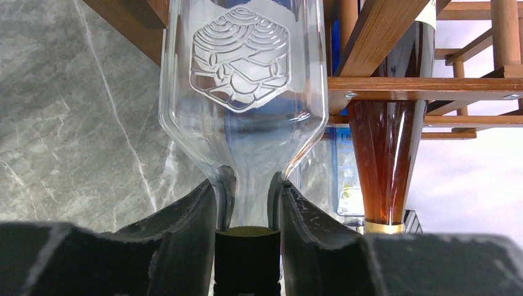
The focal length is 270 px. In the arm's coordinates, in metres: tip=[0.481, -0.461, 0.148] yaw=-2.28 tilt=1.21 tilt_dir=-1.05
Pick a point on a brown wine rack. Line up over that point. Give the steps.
Brown wine rack: at (371, 31)
Going straight down, the gripper lands at: (161, 187)
Gap right in the picture ≈ 0.005 m
Gap up in the picture ≈ 0.060 m
Picture right, in the arm's axes = (cos(yaw), sin(yaw)) = (cos(-2.28), sin(-2.28)) = (-0.651, -0.759)
Picture up, in the arm's axes = (-sin(yaw), cos(yaw)) = (0.759, -0.651)
Move = gap right × picture right + gap up × picture up = 0.005 × (-0.651, -0.759) + 0.060 × (0.759, -0.651) = (0.042, -0.043) m
Goal = tip + move = (0.481, -0.461) + (0.042, -0.043) = (0.523, -0.504) m
Length of the move = √(0.042² + (-0.043)²) = 0.060 m
Lined up before moving (within 0.02 m)? 0.060 ≥ 0.02, so no
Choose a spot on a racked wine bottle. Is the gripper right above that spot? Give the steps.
Racked wine bottle: at (385, 120)
Going straight down, the gripper lands at: (161, 187)
Gap right in the picture ≈ 0.112 m
Gap up in the picture ≈ 0.052 m
Picture right, in the arm's axes = (cos(yaw), sin(yaw)) = (cos(-2.28), sin(-2.28)) = (-0.651, -0.759)
Picture up, in the arm's axes = (-sin(yaw), cos(yaw)) = (0.759, -0.651)
Move = gap right × picture right + gap up × picture up = 0.112 × (-0.651, -0.759) + 0.052 × (0.759, -0.651) = (-0.033, -0.119) m
Goal = tip + move = (0.481, -0.461) + (-0.033, -0.119) = (0.448, -0.580) m
Length of the move = √((-0.033)² + (-0.119)²) = 0.123 m
Lined up (within 0.02 m)? 0.123 ≥ 0.02, so no
